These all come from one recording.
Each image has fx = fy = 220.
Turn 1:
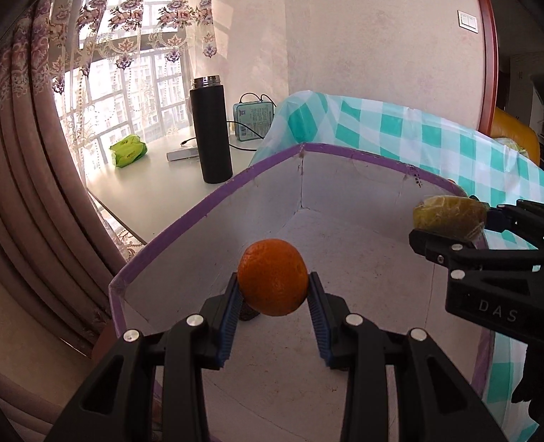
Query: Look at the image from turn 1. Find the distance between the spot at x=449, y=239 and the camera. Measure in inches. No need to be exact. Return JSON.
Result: {"result_in": 4}
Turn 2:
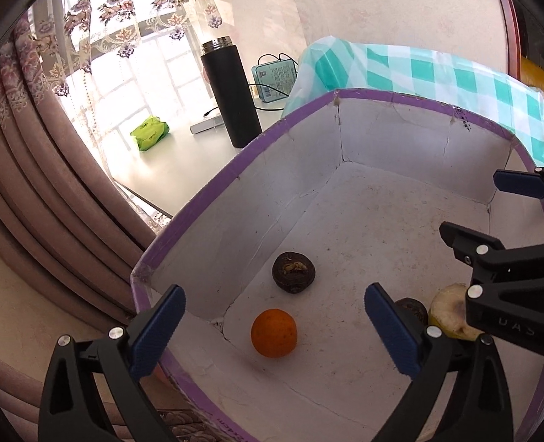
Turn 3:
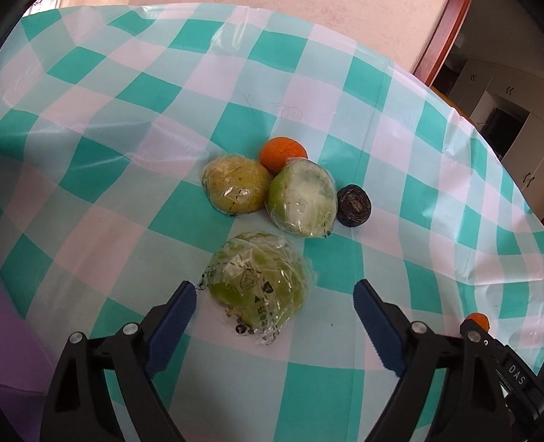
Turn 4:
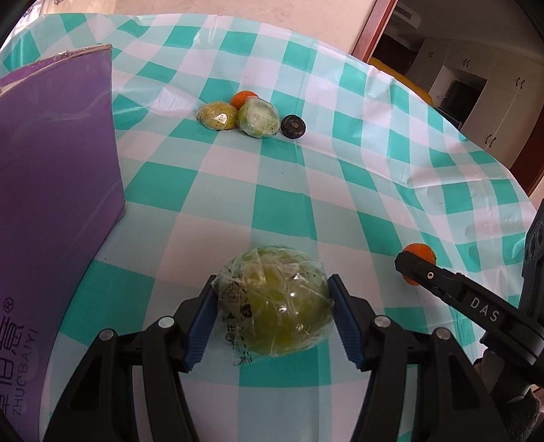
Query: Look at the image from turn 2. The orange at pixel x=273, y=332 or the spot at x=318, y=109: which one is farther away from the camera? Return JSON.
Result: {"result": "spot at x=318, y=109"}
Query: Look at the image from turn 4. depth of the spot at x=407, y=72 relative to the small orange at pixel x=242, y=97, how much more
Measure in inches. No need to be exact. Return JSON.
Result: {"result_in": 94}
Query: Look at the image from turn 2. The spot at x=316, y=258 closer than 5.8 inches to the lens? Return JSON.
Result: {"result": false}
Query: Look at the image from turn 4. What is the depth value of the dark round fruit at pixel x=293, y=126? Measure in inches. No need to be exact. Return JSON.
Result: {"result_in": 12}
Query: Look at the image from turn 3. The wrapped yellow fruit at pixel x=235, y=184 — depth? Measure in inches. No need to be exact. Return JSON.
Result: {"result_in": 6}
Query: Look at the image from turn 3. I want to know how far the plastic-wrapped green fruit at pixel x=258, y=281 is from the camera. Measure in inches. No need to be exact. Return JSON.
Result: {"result_in": 4}
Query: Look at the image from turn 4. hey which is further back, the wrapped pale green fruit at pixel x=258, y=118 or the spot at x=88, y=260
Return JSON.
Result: {"result": "wrapped pale green fruit at pixel x=258, y=118"}
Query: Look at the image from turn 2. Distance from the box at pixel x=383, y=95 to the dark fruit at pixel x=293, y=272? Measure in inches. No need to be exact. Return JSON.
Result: {"result_in": 9}
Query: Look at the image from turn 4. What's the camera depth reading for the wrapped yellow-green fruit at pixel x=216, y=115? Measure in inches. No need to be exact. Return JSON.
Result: {"result_in": 10}
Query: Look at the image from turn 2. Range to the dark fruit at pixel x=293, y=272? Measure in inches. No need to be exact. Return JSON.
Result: {"result_in": 8}
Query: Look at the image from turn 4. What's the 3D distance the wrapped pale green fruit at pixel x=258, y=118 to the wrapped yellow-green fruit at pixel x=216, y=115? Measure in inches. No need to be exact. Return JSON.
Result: {"result_in": 2}
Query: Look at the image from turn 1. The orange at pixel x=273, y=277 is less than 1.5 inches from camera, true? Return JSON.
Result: {"result": false}
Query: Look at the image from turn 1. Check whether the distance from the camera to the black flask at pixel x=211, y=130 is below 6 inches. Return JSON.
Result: {"result": false}
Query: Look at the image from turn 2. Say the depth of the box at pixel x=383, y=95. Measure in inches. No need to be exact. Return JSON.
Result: {"result_in": 8}
